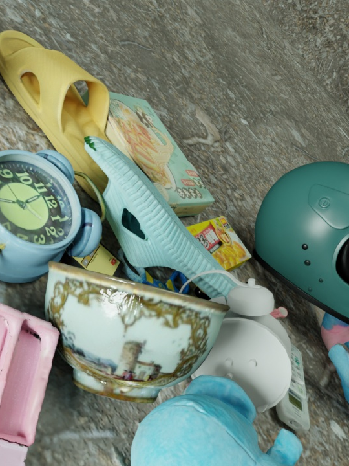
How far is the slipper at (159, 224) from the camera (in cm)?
67.0
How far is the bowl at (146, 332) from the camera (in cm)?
50.2
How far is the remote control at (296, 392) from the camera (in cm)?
74.6
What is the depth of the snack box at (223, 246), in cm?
81.3
